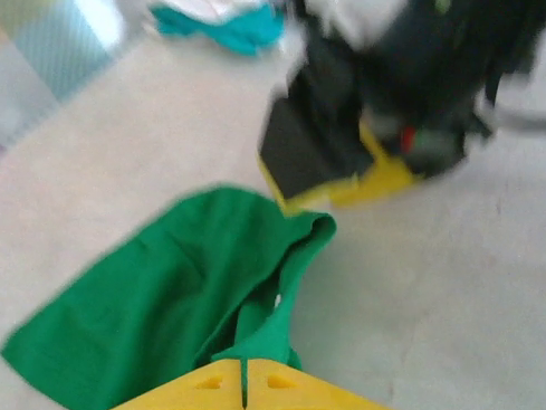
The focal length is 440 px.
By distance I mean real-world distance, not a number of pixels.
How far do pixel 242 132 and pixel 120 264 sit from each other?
0.156 m

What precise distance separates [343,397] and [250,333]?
19.5cm

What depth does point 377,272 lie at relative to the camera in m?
0.282

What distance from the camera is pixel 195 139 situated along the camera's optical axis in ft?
1.327

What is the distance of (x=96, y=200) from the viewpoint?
387mm

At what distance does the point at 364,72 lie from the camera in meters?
0.199

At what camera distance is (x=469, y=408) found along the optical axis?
0.740 feet

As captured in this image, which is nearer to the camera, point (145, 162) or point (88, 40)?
point (145, 162)

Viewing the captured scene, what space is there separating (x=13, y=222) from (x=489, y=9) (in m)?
0.406

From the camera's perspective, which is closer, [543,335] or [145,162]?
[543,335]

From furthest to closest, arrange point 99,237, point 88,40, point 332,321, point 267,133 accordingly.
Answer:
point 88,40 → point 99,237 → point 332,321 → point 267,133

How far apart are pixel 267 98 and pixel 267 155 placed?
19.0cm

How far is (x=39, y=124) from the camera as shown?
488mm

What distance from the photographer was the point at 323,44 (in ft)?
0.659

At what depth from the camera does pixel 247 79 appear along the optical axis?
43.9 cm

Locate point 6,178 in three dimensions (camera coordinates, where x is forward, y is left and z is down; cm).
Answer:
(44.2, 28.2, -2.8)

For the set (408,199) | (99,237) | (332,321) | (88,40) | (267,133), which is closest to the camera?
(267,133)

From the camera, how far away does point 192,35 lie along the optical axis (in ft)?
1.640

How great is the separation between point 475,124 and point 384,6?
0.912ft

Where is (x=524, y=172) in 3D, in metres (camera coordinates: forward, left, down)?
(0.302, -0.166, -0.021)

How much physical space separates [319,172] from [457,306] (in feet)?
0.400

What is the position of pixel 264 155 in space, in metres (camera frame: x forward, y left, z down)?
(0.239, 0.005, -0.026)
